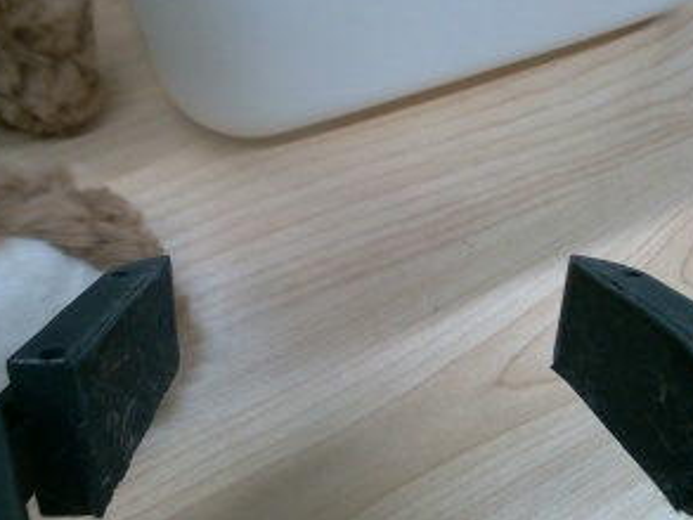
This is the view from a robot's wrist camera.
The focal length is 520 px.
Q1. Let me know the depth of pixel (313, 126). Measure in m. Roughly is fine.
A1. Approximately 0.19 m

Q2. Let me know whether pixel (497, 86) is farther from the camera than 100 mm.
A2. Yes

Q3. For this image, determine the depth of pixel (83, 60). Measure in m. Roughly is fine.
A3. Approximately 0.16 m

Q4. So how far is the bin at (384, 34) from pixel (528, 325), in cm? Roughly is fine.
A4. Approximately 10 cm

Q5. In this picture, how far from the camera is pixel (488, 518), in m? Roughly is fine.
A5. Approximately 0.13 m

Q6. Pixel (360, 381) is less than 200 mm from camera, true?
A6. Yes

